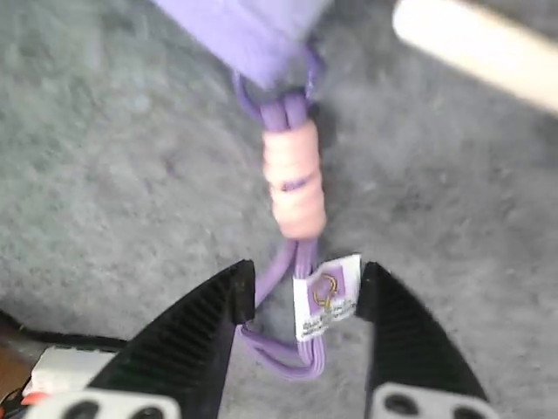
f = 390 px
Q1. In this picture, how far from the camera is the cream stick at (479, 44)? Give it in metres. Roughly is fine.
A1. 0.09 m

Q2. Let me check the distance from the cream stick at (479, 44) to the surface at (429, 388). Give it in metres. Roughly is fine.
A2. 0.08 m

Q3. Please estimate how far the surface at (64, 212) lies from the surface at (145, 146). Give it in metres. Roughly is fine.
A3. 0.05 m

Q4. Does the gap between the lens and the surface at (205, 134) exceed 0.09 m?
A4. yes

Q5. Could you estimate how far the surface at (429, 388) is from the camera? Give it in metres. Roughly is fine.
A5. 0.08 m

